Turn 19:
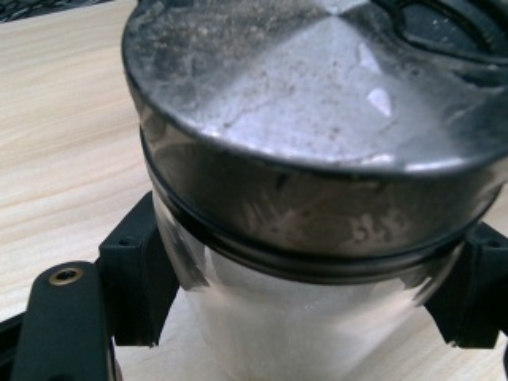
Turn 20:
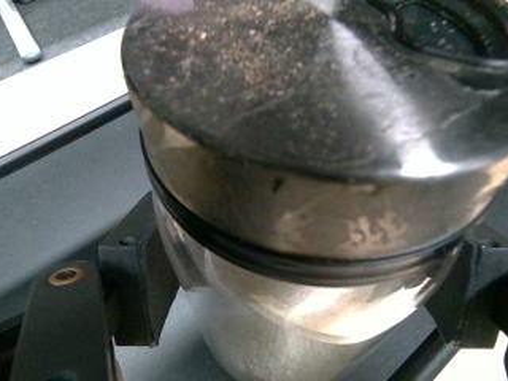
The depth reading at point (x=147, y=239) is 76 millimetres.
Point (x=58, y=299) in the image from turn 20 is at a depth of 62 millimetres.
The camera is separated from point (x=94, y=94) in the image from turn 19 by 286 millimetres.
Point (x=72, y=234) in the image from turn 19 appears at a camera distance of 201 millimetres.
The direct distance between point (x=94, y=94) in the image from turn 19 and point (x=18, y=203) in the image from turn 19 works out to 113 millimetres.
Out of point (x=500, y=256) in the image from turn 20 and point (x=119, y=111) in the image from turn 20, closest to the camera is point (x=500, y=256) in the image from turn 20.
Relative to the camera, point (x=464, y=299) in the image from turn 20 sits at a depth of 75 millimetres.
